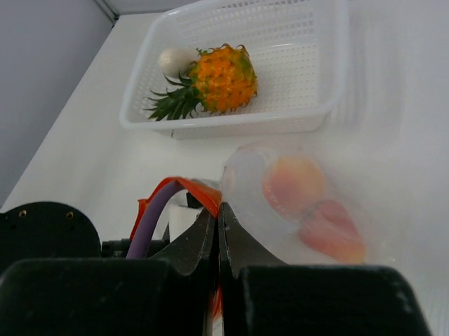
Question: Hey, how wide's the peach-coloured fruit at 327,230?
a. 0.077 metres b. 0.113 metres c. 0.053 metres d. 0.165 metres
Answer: a. 0.077 metres

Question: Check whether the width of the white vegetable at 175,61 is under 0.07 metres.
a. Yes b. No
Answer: a. Yes

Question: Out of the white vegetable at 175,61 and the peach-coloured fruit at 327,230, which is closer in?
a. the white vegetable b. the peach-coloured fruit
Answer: b. the peach-coloured fruit

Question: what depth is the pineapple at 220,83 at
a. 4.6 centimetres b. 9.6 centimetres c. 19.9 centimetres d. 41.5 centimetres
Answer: d. 41.5 centimetres

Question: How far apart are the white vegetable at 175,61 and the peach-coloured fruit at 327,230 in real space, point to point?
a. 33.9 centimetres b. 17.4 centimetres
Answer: a. 33.9 centimetres

